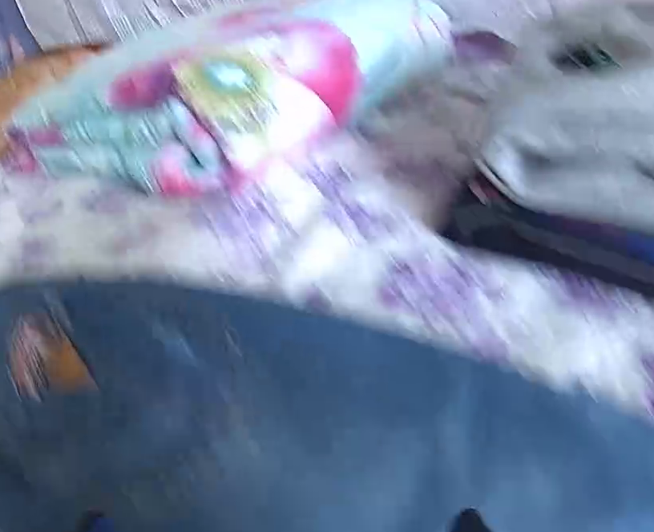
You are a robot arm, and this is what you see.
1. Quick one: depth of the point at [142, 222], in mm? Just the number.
363
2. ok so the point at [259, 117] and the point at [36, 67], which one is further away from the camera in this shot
point at [36, 67]
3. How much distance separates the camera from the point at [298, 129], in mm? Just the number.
397
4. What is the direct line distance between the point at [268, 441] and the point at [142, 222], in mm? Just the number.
233
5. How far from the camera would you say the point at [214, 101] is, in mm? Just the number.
352
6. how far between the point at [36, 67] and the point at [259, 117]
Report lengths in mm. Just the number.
642
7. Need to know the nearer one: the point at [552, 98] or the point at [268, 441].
point at [268, 441]
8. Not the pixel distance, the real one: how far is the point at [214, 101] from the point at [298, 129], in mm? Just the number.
75
